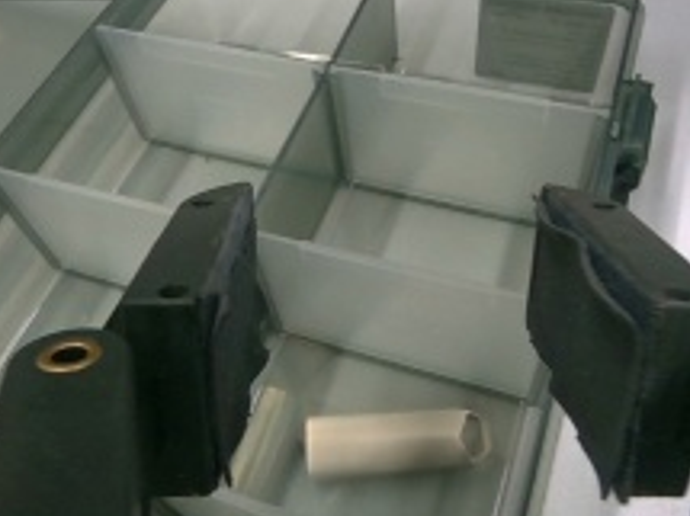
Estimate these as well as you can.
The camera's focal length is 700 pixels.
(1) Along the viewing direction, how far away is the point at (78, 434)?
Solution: It's roughly 6.3 cm from the lens.
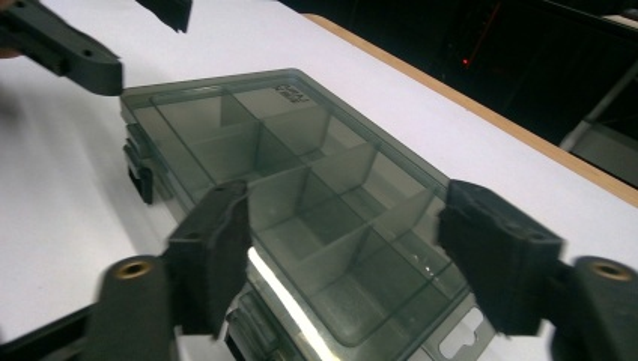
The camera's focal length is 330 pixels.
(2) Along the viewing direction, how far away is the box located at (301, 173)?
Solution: It's roughly 18.1 cm from the lens.
